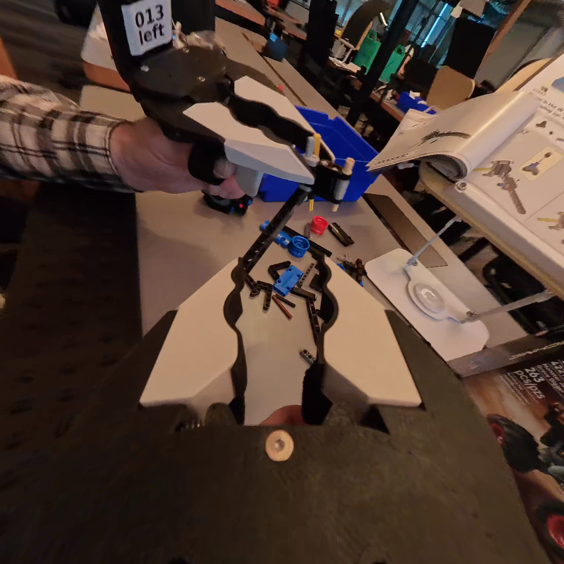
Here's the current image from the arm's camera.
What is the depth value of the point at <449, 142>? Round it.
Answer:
30 cm
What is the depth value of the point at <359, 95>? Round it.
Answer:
94 cm
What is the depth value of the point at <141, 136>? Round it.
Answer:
21 cm
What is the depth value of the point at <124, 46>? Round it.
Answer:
17 cm
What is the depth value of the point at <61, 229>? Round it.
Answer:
26 cm
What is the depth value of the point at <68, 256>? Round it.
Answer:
24 cm
